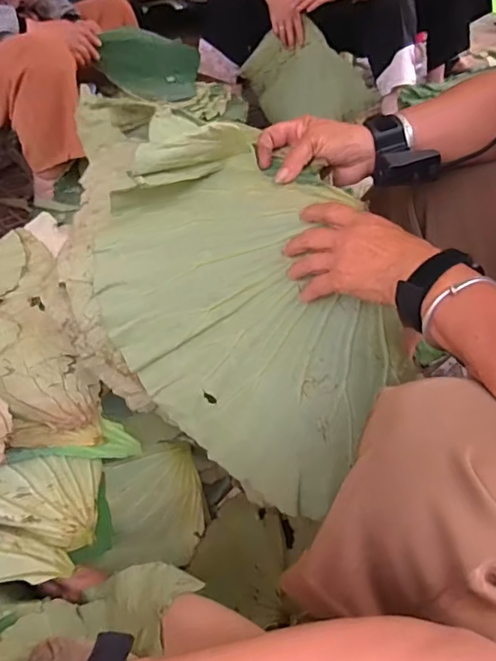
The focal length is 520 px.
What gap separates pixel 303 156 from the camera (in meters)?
0.550

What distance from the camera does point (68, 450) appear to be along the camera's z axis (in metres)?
0.603

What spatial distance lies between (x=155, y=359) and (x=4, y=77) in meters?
1.031

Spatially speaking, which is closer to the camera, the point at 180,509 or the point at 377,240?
the point at 377,240

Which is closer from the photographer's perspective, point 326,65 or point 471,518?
point 471,518

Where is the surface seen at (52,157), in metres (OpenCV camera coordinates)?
(-0.519, -0.457, 1.389)

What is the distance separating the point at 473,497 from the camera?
0.308 m

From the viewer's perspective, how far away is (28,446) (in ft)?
1.946

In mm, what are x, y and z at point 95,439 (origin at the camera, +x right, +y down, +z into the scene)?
(-180, 128, 618)

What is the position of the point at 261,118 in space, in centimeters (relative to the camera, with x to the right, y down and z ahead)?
(5.2, -79.4, 196.2)

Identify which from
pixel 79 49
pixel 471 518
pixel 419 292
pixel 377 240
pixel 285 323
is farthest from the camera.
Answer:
pixel 79 49

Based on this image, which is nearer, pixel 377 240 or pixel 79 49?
pixel 377 240

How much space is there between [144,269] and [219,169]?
0.471ft

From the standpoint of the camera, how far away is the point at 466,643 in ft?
0.881

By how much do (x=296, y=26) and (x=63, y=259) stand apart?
1379 mm

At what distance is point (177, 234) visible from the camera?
58.5cm

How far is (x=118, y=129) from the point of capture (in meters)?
0.680

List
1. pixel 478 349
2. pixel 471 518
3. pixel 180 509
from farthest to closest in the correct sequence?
pixel 180 509 → pixel 478 349 → pixel 471 518

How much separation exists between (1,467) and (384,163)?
0.523 m

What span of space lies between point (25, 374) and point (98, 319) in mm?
159

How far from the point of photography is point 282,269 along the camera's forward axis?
558 millimetres

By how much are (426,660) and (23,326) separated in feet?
2.241

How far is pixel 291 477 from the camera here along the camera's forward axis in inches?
22.24
